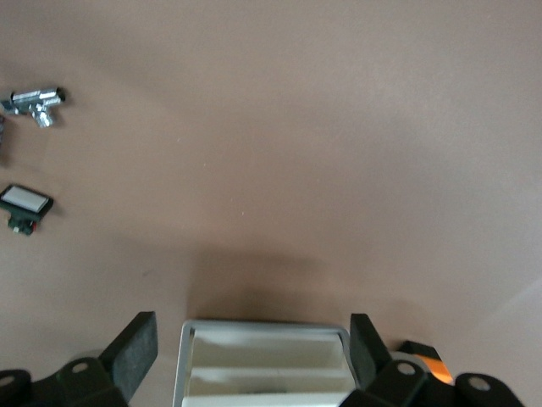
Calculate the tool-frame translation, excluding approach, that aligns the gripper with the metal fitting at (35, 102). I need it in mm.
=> left 237 mm, up 155 mm
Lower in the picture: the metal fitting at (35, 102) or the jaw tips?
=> the jaw tips
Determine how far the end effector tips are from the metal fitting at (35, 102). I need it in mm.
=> 338 mm
